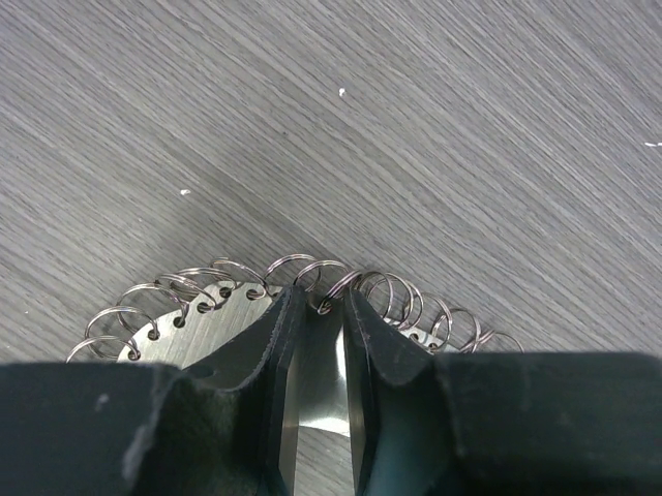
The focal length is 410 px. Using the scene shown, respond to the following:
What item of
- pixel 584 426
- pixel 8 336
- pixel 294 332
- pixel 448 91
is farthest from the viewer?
pixel 448 91

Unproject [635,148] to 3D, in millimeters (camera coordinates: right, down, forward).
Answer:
(143, -48, 189)

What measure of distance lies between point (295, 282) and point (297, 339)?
1.52 inches

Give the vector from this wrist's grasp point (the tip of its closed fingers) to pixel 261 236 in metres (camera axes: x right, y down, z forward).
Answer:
(-0.023, -0.024, 0.004)

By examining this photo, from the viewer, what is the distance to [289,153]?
6.14 inches

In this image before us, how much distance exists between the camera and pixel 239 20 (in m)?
0.153

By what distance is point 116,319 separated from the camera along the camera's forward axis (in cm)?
14.3

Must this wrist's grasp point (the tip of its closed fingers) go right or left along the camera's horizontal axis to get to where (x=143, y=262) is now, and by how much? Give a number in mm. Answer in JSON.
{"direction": "left", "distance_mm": 64}

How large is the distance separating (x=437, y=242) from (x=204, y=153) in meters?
0.098

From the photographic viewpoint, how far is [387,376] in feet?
0.230

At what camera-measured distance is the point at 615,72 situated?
0.187 meters

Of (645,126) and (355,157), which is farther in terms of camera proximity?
(645,126)

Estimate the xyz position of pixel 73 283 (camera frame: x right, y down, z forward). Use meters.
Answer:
(-0.090, 0.012, 0.140)

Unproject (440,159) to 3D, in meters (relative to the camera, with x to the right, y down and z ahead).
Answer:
(0.045, -0.038, 0.169)

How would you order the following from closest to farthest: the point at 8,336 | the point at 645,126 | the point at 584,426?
the point at 584,426, the point at 8,336, the point at 645,126

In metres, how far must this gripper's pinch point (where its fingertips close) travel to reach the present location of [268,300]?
0.021

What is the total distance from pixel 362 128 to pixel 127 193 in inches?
3.60

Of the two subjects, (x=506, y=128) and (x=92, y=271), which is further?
(x=506, y=128)

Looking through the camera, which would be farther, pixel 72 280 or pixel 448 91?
pixel 448 91

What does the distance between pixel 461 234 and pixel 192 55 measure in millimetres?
126

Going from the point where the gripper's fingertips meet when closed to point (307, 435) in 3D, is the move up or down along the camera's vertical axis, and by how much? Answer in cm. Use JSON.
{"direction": "down", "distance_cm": 5.3}

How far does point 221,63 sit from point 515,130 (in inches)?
4.93

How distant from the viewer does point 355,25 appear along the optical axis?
0.162 metres

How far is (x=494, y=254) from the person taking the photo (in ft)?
0.567

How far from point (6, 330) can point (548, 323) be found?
21.0 centimetres

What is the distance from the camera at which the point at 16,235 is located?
0.137 metres

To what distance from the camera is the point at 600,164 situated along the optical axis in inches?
7.27
